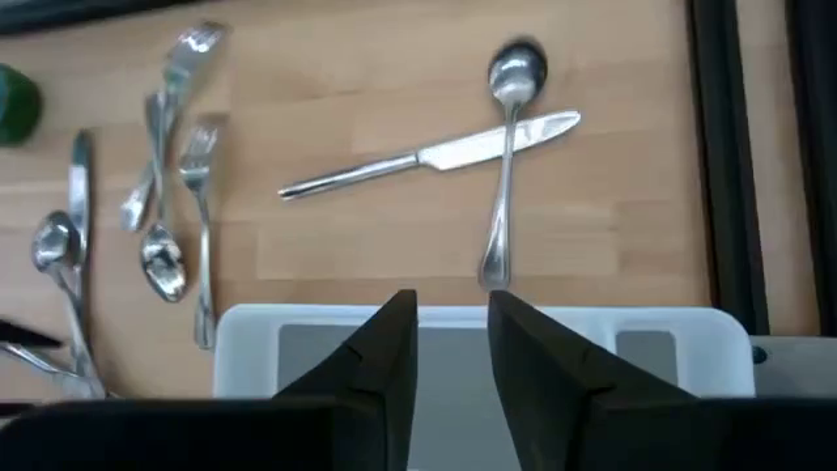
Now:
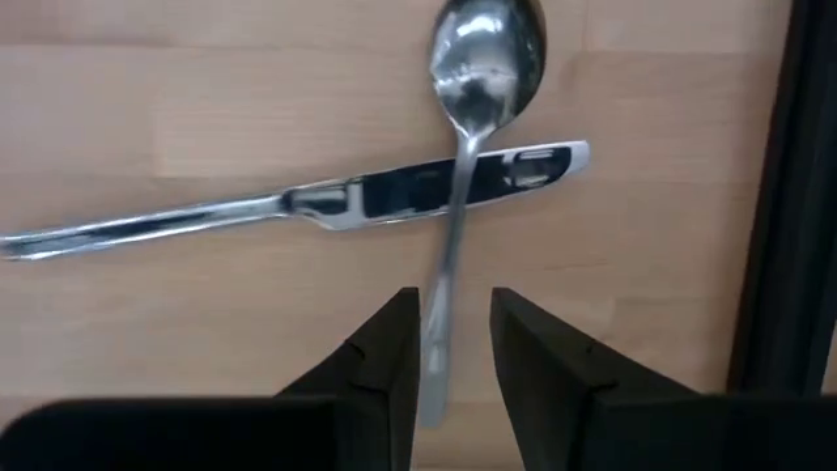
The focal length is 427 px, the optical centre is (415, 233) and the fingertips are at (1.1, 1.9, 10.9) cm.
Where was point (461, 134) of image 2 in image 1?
[506, 114]
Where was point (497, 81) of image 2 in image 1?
[522, 87]
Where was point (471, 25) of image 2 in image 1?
[508, 65]
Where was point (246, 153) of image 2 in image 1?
[397, 136]
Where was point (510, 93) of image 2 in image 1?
[530, 89]
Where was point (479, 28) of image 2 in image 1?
[512, 65]
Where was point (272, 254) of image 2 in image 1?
[409, 188]
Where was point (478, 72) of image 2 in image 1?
[512, 84]
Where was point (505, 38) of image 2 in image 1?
[525, 65]
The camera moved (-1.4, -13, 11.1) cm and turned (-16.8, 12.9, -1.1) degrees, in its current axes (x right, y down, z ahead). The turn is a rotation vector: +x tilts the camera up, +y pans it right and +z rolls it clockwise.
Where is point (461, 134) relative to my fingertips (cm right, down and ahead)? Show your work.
In image 1: (506, 114)
Lens distortion: small
Corrected for the turn = (506, 114) rotated by (16.8, -12.9, 1.1) degrees = (417, -32)
Shift in y = -32 − 134 = -166 px
Pixels from centre = -32 − 233 = -265 px
Depth = (focal length × move down − pixels from centre × move ahead) / shift = (427 × (-13) − (-265) × 11.1) / (-166) = (-5551 − (-2941.5)) / (-166) = -2609.5 / (-166) = 15.7 cm
Right of the camera = (x − centre x) × depth / focal length = (461 − 415) × 15.7 / 427 = 1.7 cm
Down from the camera = (y − centre y) × depth / focal length = (134 − 233) × 15.7 / 427 = -3.6 cm
Offset = (right, down, depth) − fingertips = (1.7, -3.6, 15.7) − (1.1, 1.9, 10.9) = (0.6, -5.5, 4.8) cm
Would the fingertips close on that exact spot? no
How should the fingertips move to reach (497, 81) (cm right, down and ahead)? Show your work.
In image 1: (522, 87)
Lens distortion: small
Corrected for the turn = (522, 87) rotated by (16.8, -12.9, 1.1) degrees = (436, -64)
Shift in y = -64 − 81 = -145 px
Pixels from centre = -64 − 233 = -297 px
Depth = (focal length × move down − pixels from centre × move ahead) / shift = (427 × (-13) − (-297) × 11.1) / (-145) = (-5551 − (-3296.7)) / (-145) = -2254.3 / (-145) = 15.5 cm
Right of the camera = (x − centre x) × depth / focal length = (497 − 415) × 15.5 / 427 = 3.0 cm
Down from the camera = (y − centre y) × depth / focal length = (81 − 233) × 15.5 / 427 = -5.5 cm
Offset = (right, down, depth) − fingertips = (3.0, -5.5, 15.5) − (1.1, 1.9, 10.9) = (1.9, -7.4, 4.6) cm
Would the fingertips close on that exact spot? no
